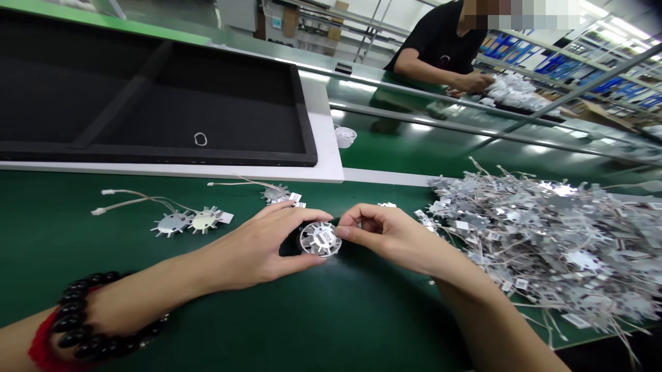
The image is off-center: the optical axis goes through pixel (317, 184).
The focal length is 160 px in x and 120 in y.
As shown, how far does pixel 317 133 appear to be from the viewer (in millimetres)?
326

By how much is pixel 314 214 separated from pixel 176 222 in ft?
0.544

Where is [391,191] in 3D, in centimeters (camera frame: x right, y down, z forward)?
(13.9, 1.7, 30.3)

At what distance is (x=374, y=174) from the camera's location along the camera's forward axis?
0.308m

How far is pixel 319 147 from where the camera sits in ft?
1.010

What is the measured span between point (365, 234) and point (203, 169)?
26.8 cm

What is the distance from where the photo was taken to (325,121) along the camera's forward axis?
352 millimetres

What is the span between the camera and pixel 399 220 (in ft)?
0.534

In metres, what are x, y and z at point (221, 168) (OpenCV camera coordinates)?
(-0.154, -0.034, 0.256)

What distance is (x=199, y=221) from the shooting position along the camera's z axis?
188 millimetres

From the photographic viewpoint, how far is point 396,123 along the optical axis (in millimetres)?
1278

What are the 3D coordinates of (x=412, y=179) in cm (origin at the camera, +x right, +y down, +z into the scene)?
(19.5, -1.5, 32.9)

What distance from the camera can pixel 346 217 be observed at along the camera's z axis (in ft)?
0.624

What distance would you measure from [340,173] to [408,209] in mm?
145

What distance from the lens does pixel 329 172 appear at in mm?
276
